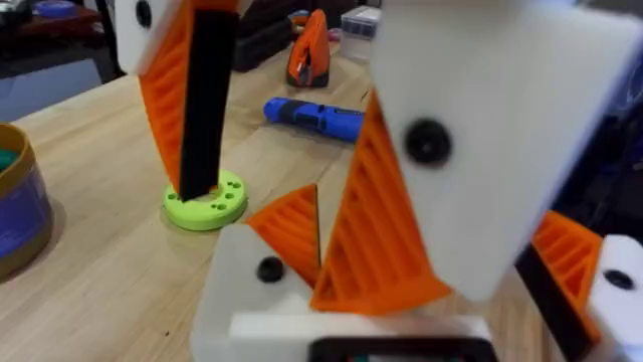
From where the picture was taken, the spot at pixel (288, 219) is about 0.140 m away.
The vector from the spot at pixel (288, 219) to the spot at pixel (238, 61) has a length of 0.648 m.
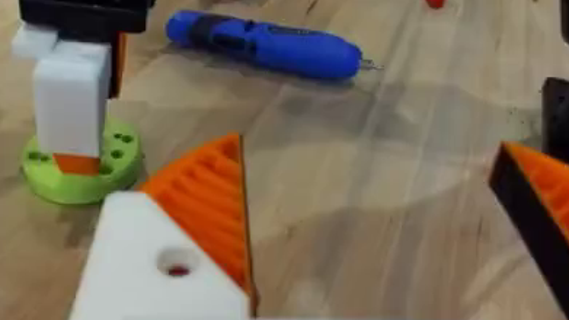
From where the picture was taken, the spot at pixel (317, 170) is about 0.436 m away.
The vector from the spot at pixel (125, 163) to the spot at pixel (197, 60) has a length of 0.199 m.
